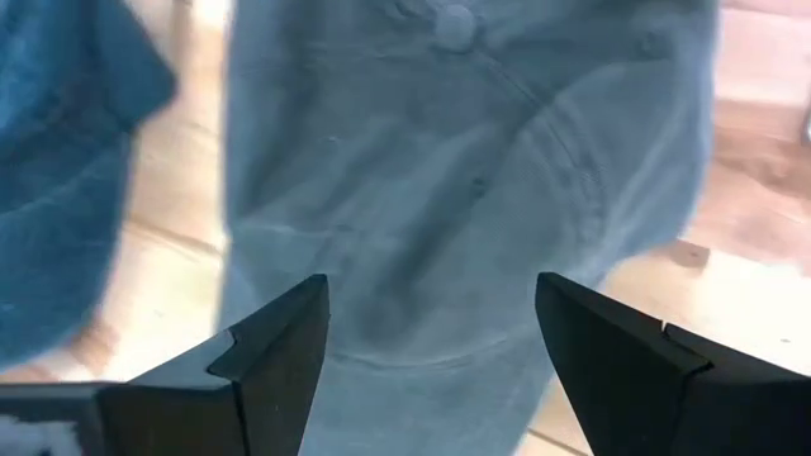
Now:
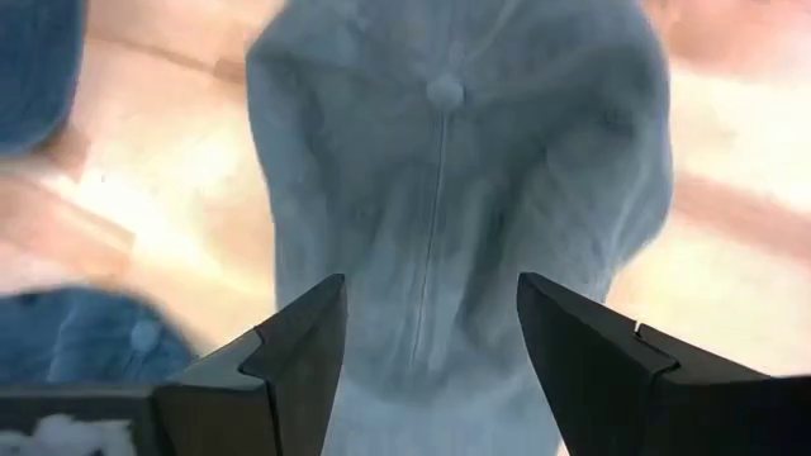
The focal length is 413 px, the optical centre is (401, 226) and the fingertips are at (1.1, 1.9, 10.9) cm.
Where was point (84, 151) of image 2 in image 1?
[112, 347]
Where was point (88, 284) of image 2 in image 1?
out of view
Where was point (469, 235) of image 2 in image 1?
out of view
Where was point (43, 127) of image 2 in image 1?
[73, 325]
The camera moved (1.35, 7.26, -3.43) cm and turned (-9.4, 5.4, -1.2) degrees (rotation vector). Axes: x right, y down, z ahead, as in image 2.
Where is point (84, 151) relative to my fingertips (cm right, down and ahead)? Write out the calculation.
Same point in image 1: (112, 347)
Lens distortion: small
Corrected for the turn = (112, 347) rotated by (9.4, -5.4, 1.2) degrees = (59, 276)
Parallax in y = 276 - 151 = 125 px
Pixels from centre = 276 - 226 = 50 px
Depth = (focal length * move down - pixels from centre * move ahead) / parallax = (413 * 7.26 - 50 * (-3.43)) / 125 = (2998.38 - (-171.5)) / 125 = 3169.88 / 125 = 25.4 cm
Right of the camera ~ -19.8 cm
Down from the camera ~ -4.7 cm
From the fingertips = (right, down, depth) - fingertips = (-19.8, -4.7, 25.4) - (1.1, 1.9, 10.9) = (-20.9, -6.6, 14.5) cm
Between the fingers? no
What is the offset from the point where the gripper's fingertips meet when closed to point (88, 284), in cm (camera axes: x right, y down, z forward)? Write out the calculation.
Same point in image 1: out of view, so can't triangulate
Depth ~ 25.4 cm
Right of the camera ~ -19.6 cm
Down from the camera ~ 3.6 cm
From the fingertips = (right, down, depth) - fingertips = (-19.6, 3.6, 25.4) - (1.1, 1.9, 10.9) = (-20.7, 1.7, 14.5) cm
Between the fingers? no
